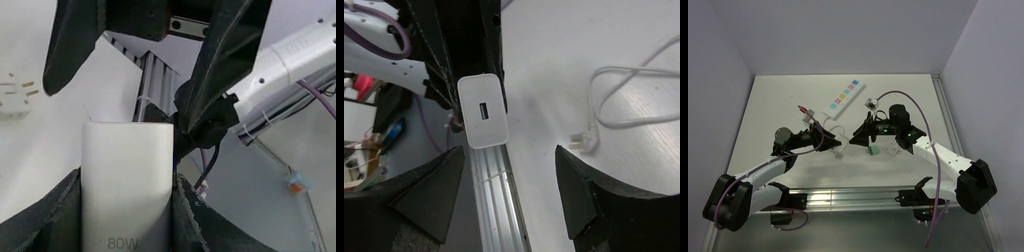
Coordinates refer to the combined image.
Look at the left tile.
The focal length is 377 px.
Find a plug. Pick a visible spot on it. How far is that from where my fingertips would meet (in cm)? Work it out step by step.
Where the fingertips would meet: at (129, 180), depth ~ 14.9 cm
Plug: at (125, 200), depth ~ 12.2 cm
Ahead = object depth - fingertip depth = 12.2 - 14.9 = -2.7 cm
Right of the fingertips ~ 0.0 cm
Down from the fingertips ~ 0.3 cm
Distance = sqrt(ahead**2 + right**2 + down**2) = sqrt((-2.7)**2 + 0.0**2 + 0.3**2) = 2.7 cm
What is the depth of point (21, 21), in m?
0.550
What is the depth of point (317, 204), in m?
1.066
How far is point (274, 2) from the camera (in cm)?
71.1
